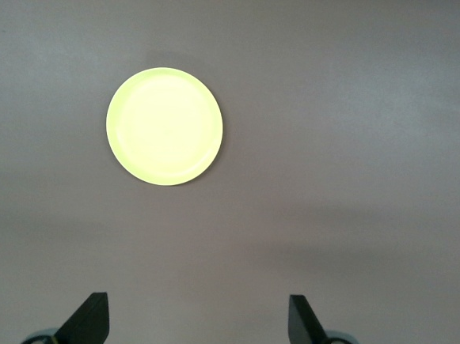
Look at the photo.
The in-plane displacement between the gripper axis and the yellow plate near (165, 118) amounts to 79 mm to the left and 138 mm up.
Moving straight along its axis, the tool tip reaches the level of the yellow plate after 354 mm.
